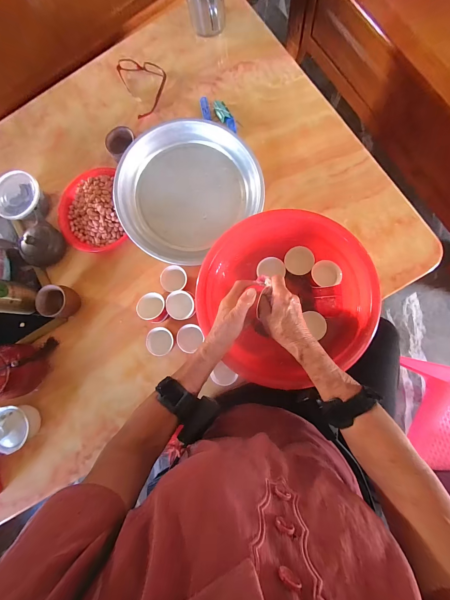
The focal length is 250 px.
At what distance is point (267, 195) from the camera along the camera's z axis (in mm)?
564

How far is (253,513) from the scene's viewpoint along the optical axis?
21.0 centimetres

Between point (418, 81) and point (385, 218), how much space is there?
68.3 centimetres

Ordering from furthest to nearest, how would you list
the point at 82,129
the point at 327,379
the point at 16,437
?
the point at 82,129 > the point at 16,437 > the point at 327,379

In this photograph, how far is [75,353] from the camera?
556mm

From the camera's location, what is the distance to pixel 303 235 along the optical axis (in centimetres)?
47.8

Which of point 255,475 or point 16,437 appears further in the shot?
point 16,437

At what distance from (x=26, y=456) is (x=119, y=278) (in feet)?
1.370

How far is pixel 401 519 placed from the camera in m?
0.258

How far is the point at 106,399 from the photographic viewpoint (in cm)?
53.6

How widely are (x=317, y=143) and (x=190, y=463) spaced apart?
64.5cm

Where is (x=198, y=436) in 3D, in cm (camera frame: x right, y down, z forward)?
(-3.8, 19.5, 36.2)

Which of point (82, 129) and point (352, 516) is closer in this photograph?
point (352, 516)

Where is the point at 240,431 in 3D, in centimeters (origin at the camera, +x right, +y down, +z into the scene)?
(2.4, 20.8, 40.0)

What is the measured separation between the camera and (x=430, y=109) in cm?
82.5

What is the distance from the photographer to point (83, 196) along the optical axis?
566 millimetres

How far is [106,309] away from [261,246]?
1.193 feet

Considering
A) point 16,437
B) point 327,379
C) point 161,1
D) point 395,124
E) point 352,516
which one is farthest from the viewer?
point 395,124

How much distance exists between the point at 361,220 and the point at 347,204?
0.147 ft

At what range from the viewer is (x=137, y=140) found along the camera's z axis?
531mm

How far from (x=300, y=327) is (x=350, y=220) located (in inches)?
11.82

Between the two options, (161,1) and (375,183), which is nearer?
(375,183)

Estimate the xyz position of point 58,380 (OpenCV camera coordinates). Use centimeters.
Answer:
(-36.3, 17.6, 55.2)
